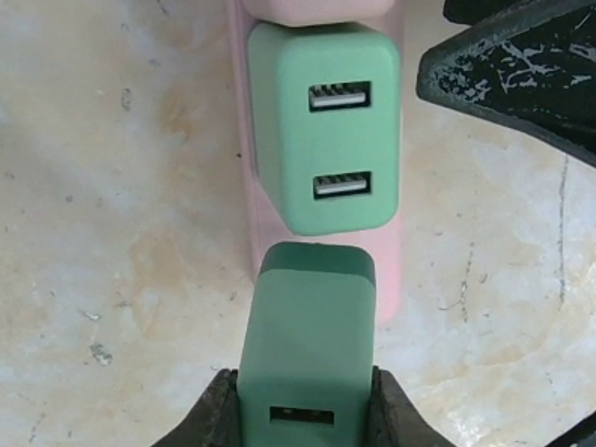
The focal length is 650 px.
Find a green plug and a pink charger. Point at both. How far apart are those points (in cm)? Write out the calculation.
Green plug: pixel (312, 333), depth ≈ 12.7 cm
Pink charger: pixel (374, 0), depth ≈ 11.9 cm
Gap across the image ≈ 6.2 cm
Depth gap = 12.7 - 11.9 = 0.8 cm
Total distance = √(gap across the image² + depth gap²) = √(6.2² + 0.8²) = 6.3 cm
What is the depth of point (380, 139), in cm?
13.1
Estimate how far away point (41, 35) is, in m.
0.175
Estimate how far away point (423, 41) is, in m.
0.197
